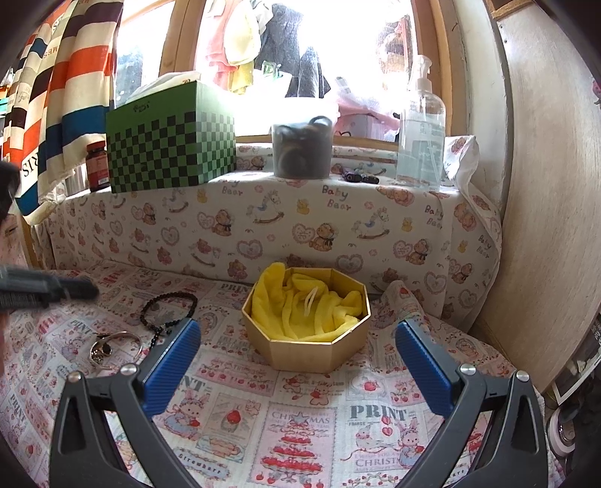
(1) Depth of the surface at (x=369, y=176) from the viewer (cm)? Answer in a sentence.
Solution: From where the picture was taken, the surface at (x=369, y=176) is about 27.2 centimetres away.
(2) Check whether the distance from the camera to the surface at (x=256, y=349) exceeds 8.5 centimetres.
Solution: Yes.
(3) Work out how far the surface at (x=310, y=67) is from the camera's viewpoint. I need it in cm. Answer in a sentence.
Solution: Relative to the camera, the surface at (x=310, y=67) sits at a depth of 53.8 centimetres.
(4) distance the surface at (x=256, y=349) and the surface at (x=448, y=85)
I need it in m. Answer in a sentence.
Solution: The straight-line distance between the surface at (x=256, y=349) and the surface at (x=448, y=85) is 0.512 metres.
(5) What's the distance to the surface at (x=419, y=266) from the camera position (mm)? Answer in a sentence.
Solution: In this image, the depth of the surface at (x=419, y=266) is roughly 285 millimetres.
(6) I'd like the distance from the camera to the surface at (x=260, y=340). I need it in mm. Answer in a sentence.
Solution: In this image, the depth of the surface at (x=260, y=340) is roughly 188 millimetres.
